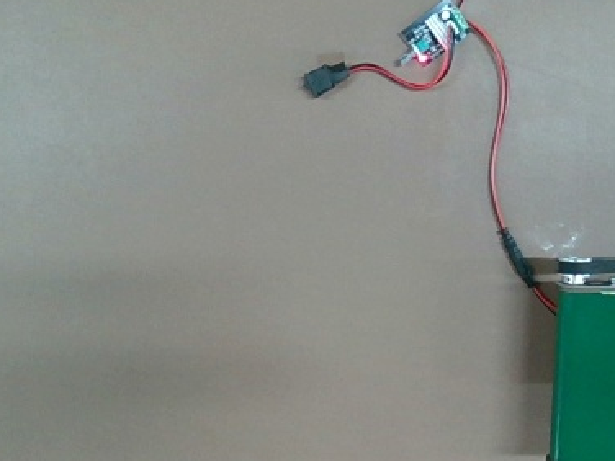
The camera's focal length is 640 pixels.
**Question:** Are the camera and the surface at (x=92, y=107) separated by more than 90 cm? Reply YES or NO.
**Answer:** NO.

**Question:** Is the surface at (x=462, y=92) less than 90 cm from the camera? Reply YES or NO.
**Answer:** YES.

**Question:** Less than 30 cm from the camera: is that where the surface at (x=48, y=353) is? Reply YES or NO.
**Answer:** NO.

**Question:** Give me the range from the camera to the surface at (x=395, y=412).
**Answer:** It's roughly 58.1 cm from the lens.

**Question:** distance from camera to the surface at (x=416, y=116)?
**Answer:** I'd estimate 55.5 cm.

